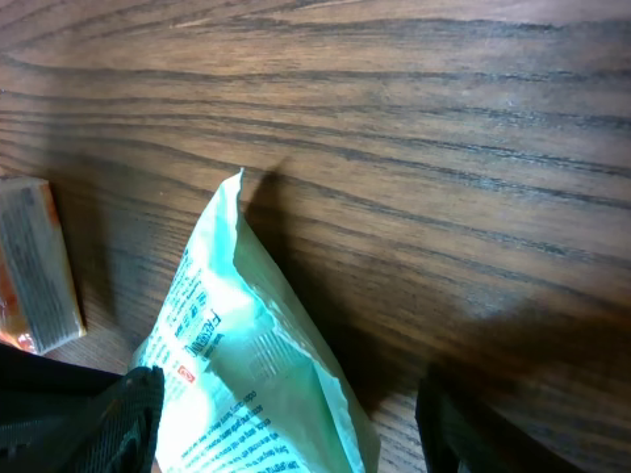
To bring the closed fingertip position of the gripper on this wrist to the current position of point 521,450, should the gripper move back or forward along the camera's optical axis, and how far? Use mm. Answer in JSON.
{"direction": "back", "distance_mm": 33}

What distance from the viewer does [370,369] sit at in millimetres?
107

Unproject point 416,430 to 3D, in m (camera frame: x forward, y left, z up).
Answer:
(0.105, -0.024, -0.047)

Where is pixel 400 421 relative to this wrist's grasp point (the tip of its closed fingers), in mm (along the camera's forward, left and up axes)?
(12, -26, -11)

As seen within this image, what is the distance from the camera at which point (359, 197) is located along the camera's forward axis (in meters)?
0.096

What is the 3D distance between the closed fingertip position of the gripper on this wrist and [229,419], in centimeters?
1.8

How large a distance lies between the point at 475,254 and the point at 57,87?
155 mm

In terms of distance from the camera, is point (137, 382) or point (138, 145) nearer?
point (137, 382)

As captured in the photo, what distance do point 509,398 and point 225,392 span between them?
0.062m

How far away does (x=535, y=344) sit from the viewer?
0.084m

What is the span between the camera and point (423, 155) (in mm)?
86

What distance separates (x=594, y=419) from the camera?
0.082 m

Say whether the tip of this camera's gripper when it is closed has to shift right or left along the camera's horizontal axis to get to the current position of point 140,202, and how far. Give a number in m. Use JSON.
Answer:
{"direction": "left", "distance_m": 0.054}

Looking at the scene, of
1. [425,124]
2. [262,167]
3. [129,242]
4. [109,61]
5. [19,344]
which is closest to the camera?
[425,124]

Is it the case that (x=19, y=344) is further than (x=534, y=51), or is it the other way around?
(x=19, y=344)

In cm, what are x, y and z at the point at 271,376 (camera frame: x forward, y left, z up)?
(9.5, 1.0, -3.1)

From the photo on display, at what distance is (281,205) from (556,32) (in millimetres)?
66

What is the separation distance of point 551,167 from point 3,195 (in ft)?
0.599

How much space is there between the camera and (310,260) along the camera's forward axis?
10.8 centimetres

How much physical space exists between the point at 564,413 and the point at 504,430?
2.6 centimetres

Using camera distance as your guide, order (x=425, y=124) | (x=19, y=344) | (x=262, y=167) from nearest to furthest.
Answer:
(x=425, y=124) → (x=262, y=167) → (x=19, y=344)

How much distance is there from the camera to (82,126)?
0.491 feet

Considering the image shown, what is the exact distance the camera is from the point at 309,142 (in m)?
0.099

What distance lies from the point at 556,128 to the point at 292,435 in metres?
0.079

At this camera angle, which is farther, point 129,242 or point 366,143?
point 129,242

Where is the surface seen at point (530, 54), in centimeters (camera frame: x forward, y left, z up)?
(7.1, -3.5, 3.0)

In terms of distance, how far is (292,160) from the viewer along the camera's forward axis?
0.103 metres
